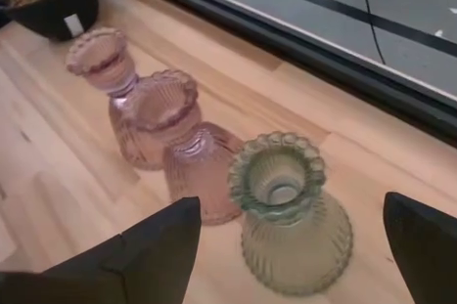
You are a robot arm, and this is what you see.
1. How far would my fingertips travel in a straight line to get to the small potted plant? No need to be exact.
0.35 metres
